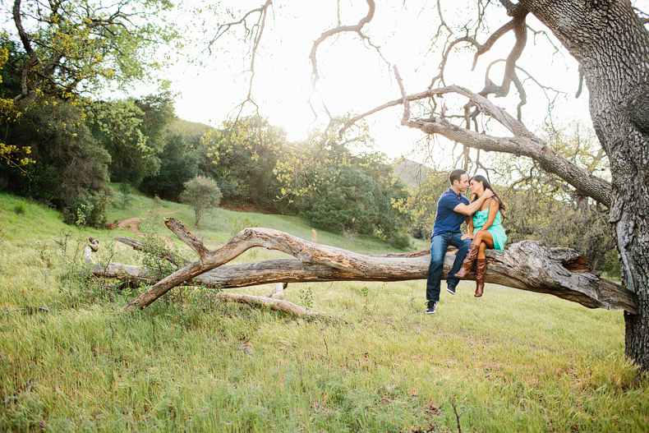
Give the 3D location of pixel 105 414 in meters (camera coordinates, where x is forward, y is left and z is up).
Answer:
(2.95, 2.07, -1.87)

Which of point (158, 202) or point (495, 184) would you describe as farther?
point (158, 202)

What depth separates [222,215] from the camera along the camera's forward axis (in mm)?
33000

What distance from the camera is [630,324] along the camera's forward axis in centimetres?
431

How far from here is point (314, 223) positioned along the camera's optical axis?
128 feet

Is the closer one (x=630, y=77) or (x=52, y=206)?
(x=630, y=77)

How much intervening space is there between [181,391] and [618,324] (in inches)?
394

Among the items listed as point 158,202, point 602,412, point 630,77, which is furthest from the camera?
point 158,202

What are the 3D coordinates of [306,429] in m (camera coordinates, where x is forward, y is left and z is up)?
(2.77, 0.16, -1.89)

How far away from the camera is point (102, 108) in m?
11.1

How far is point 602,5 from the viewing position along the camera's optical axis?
4.27 meters

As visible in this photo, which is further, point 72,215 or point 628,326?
point 72,215

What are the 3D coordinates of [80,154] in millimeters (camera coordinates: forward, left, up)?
(20625, 16172, 4077)

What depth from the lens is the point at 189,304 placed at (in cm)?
575

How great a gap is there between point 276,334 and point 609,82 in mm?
6081

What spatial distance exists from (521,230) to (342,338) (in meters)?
5.22

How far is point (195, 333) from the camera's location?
4812 millimetres

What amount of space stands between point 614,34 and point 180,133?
43806 mm

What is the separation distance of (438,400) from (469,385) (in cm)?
51

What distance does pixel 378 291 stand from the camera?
392 inches

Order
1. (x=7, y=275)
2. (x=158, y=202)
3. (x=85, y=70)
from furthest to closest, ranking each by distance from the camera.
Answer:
(x=158, y=202), (x=85, y=70), (x=7, y=275)

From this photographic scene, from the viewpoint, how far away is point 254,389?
331 cm

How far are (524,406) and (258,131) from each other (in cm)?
796
